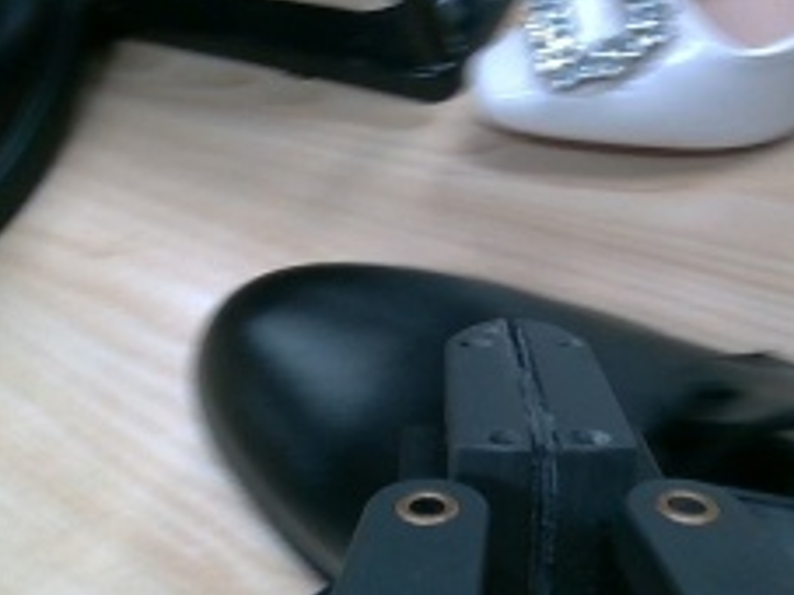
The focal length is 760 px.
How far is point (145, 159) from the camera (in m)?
0.299
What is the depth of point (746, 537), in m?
0.068
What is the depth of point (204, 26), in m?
0.316
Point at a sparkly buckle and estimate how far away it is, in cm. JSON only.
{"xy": [571, 61], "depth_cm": 22.3}
